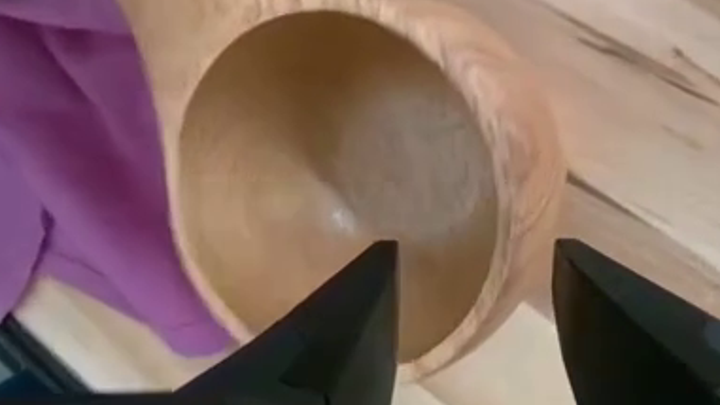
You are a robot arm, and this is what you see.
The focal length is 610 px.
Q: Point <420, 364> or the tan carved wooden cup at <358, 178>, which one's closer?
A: point <420, 364>
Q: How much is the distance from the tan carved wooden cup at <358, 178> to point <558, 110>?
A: 6 centimeters
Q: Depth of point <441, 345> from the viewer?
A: 13 centimeters
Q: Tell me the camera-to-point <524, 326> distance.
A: 19 centimeters
